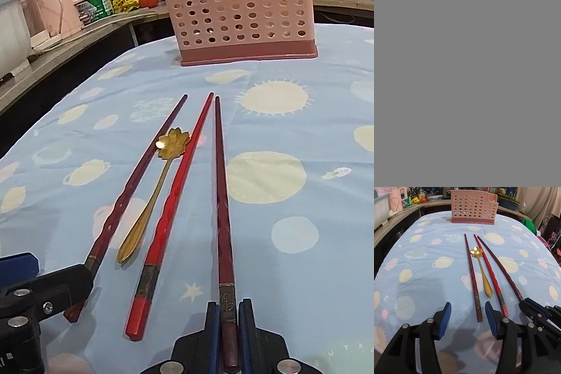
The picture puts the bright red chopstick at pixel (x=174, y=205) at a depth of 0.179m.
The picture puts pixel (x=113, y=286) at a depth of 0.150m.
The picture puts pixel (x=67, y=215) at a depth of 0.210m.
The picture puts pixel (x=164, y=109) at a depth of 0.293m.
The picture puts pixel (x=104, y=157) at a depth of 0.255m.
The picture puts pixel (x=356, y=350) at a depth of 0.090m.
